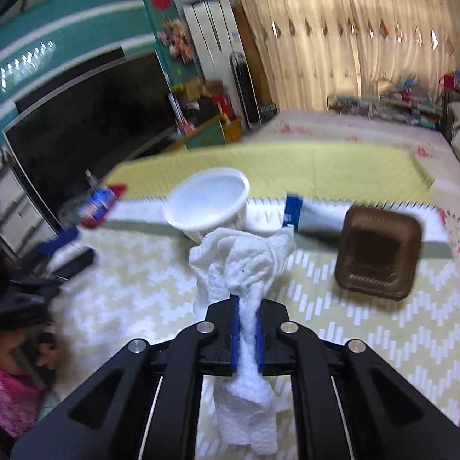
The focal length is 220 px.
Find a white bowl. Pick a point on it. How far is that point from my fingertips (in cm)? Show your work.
Where the fingertips would meet: at (247, 292), depth ≈ 12.9 cm
White bowl: at (211, 200), depth ≈ 25.2 cm
Ahead = object depth - fingertip depth = 25.2 - 12.9 = 12.3 cm
Right of the fingertips ≈ -4.1 cm
Down from the fingertips ≈ -7.4 cm
Straight-line distance = sqrt(ahead^2 + right^2 + down^2) = sqrt(12.3^2 + (-4.1)^2 + (-7.4)^2) = 14.9 cm
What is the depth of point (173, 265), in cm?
23.5
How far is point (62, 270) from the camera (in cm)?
12.7
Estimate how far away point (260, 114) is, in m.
2.285
